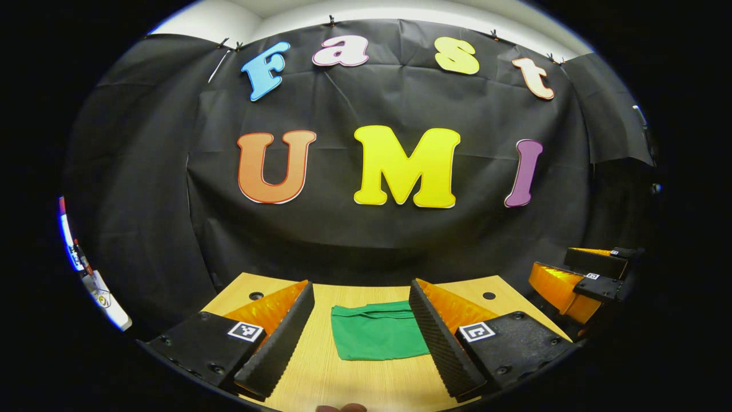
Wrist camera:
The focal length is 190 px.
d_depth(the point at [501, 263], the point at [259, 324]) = 0.512 m.
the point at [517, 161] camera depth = 0.506 m.
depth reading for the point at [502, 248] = 0.572 m.
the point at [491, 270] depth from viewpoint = 0.601 m.
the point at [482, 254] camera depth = 0.602 m.
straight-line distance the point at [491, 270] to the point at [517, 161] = 0.519 m.
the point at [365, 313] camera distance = 0.451 m.
